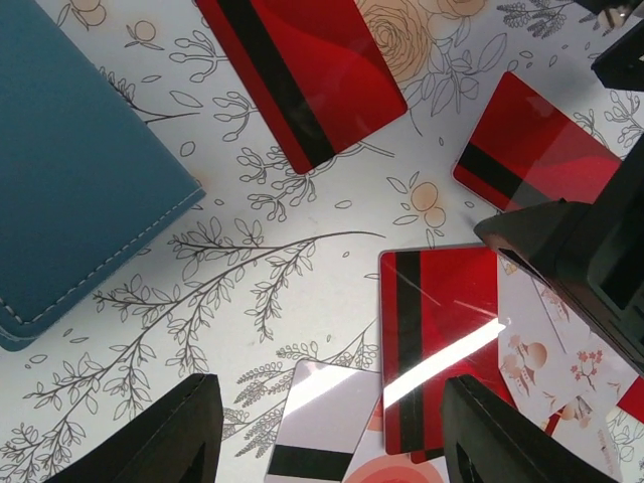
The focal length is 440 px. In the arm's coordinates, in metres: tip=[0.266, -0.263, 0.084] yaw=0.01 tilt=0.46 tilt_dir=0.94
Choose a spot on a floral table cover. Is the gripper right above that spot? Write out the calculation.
Floral table cover: pixel (245, 296)
Where the gripper would land: (277, 316)
Offset right in the image ≈ -0.013 m
Offset up in the image ≈ 0.008 m
Image right, in the arm's axes = (cos(yaw), sin(yaw)) = (cos(0.01), sin(0.01)) = (1.000, 0.010)
Image up, in the arm's axes = (-sin(yaw), cos(yaw)) = (-0.010, 1.000)
Move = offset right × image right + offset up × image up = -0.013 × (1.000, 0.010) + 0.008 × (-0.010, 1.000) = (-0.013, 0.008) m
Target = tip + move = (0.266, -0.263) + (-0.013, 0.008) = (0.253, -0.255) m
Length of the move = √((-0.013)² + 0.008²) = 0.015 m
Lined up (within 0.02 m)? 0.015 < 0.02, so yes
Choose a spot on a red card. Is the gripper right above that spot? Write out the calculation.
Red card: pixel (438, 282)
Where the gripper would land: (277, 316)
Offset right in the image ≈ 0.068 m
Offset up in the image ≈ 0.009 m
Image right, in the arm's axes = (cos(yaw), sin(yaw)) = (cos(0.01), sin(0.01)) = (1.000, 0.010)
Image up, in the arm's axes = (-sin(yaw), cos(yaw)) = (-0.010, 1.000)
Move = offset right × image right + offset up × image up = 0.068 × (1.000, 0.010) + 0.009 × (-0.010, 1.000) = (0.068, 0.010) m
Target = tip + move = (0.266, -0.263) + (0.068, 0.010) = (0.334, -0.253) m
Length of the move = √(0.068² + 0.010²) = 0.069 m
Lined up (within 0.02 m)? 0.069 ≥ 0.02, so no
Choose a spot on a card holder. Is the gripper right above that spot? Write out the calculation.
Card holder: pixel (40, 188)
Where the gripper would land: (277, 316)
Offset right in the image ≈ -0.067 m
Offset up in the image ≈ 0.048 m
Image right, in the arm's axes = (cos(yaw), sin(yaw)) = (cos(0.01), sin(0.01)) = (1.000, 0.010)
Image up, in the arm's axes = (-sin(yaw), cos(yaw)) = (-0.010, 1.000)
Move = offset right × image right + offset up × image up = -0.067 × (1.000, 0.010) + 0.048 × (-0.010, 1.000) = (-0.067, 0.047) m
Target = tip + move = (0.266, -0.263) + (-0.067, 0.047) = (0.199, -0.216) m
Length of the move = √((-0.067)² + 0.047²) = 0.082 m
Lined up (within 0.02 m)? 0.082 ≥ 0.02, so no
